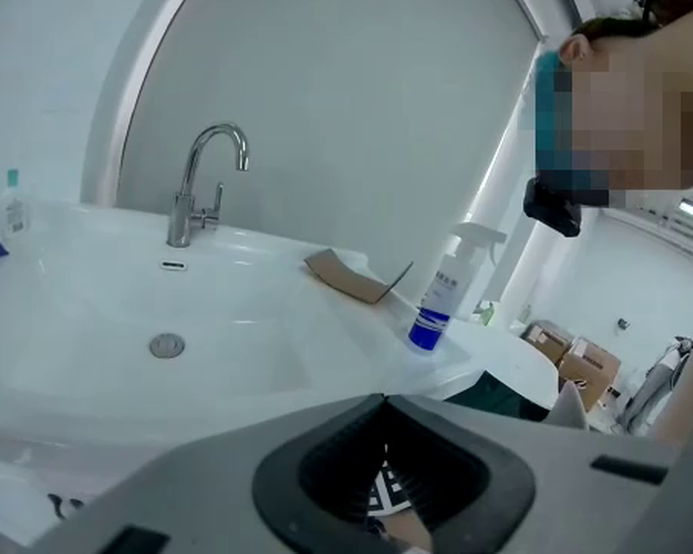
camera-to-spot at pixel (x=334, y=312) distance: 18 in.
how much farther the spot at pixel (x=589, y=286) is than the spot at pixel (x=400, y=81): 68 in.
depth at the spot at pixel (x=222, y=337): 17 in.
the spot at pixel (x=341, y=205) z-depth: 34 in.
